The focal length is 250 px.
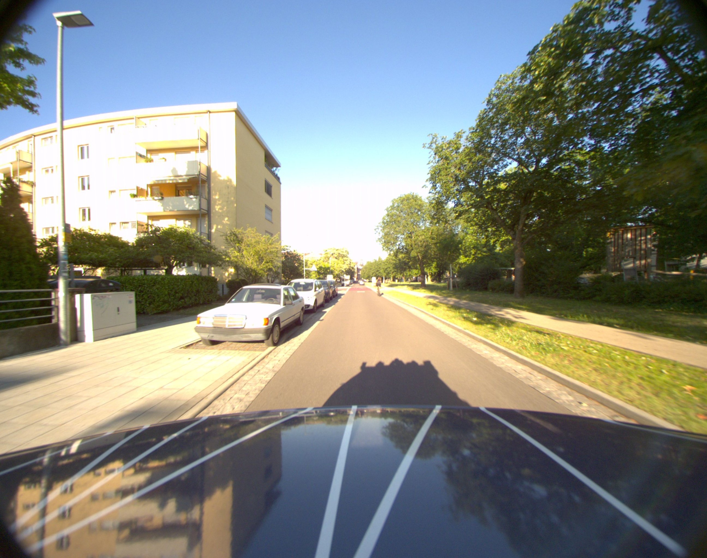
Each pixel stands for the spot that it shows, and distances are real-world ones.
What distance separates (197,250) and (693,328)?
57.8 feet

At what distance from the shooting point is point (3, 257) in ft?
16.6

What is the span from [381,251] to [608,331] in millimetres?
25154

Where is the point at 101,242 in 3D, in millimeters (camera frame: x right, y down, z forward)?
(-12436, -1918, 12185)

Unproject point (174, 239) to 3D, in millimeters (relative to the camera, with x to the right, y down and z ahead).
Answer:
(-8302, -1956, 11443)

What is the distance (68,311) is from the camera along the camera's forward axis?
5.48 m

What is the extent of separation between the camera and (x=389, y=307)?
13.9 m

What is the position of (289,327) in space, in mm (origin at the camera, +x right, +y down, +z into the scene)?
(-1880, 1313, 7183)

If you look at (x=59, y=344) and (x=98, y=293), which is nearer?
(x=59, y=344)

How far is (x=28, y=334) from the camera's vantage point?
498 centimetres

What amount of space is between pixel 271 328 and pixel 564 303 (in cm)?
1272

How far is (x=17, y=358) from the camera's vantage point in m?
4.66

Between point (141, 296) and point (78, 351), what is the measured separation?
5.03 meters

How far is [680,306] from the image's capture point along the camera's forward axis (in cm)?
775

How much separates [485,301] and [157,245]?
656 inches

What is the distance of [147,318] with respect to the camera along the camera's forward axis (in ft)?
32.2

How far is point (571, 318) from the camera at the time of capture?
27.2 ft

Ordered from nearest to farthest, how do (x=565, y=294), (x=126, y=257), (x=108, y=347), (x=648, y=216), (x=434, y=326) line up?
(x=108, y=347) → (x=434, y=326) → (x=126, y=257) → (x=565, y=294) → (x=648, y=216)

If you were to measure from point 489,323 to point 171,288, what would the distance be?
484 inches

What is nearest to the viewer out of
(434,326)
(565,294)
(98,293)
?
(98,293)

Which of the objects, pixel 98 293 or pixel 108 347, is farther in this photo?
pixel 98 293

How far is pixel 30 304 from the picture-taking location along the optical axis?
5241mm

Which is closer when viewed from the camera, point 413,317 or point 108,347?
point 108,347
